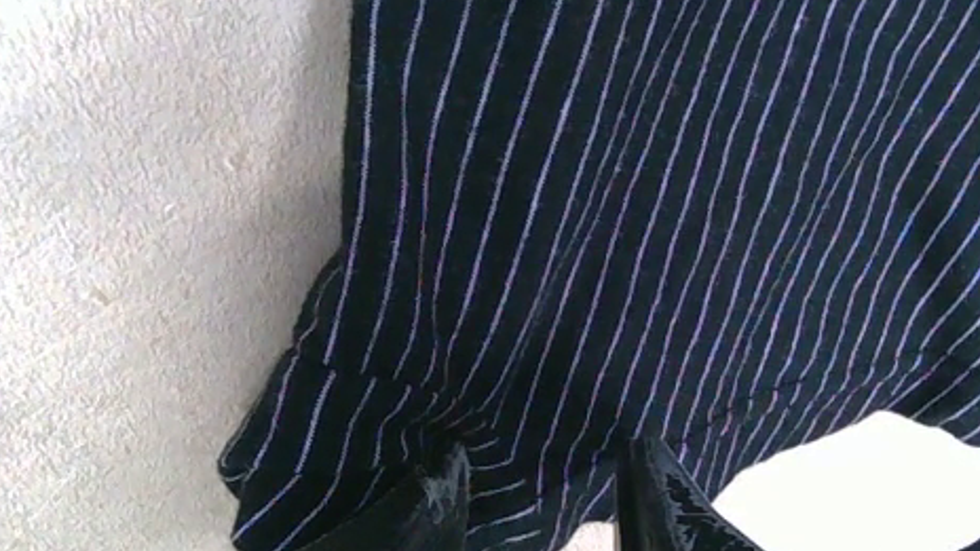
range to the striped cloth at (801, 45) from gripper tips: 3 inches
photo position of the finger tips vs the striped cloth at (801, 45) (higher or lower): lower
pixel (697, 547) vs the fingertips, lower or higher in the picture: lower
